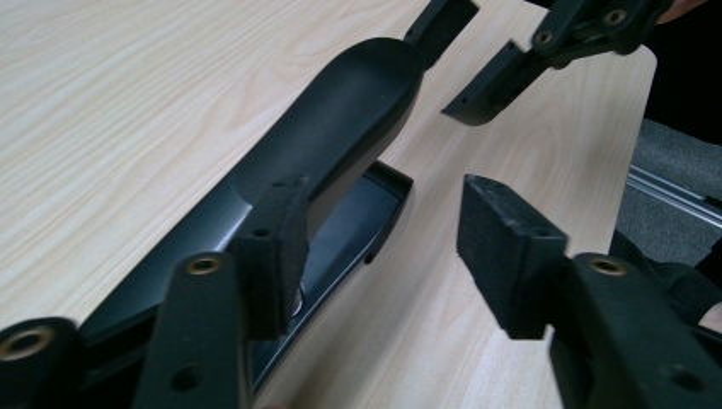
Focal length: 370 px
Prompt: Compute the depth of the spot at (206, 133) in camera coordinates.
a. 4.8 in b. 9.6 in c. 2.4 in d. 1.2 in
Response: b.

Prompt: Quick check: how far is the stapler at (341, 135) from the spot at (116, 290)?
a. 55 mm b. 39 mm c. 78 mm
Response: c.

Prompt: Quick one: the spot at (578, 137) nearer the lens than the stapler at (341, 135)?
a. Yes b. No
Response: b.

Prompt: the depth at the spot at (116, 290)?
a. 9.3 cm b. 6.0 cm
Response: a.

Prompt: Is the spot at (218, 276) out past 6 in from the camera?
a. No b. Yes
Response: a.

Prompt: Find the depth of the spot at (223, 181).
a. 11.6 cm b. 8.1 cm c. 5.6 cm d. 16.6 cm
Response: a.

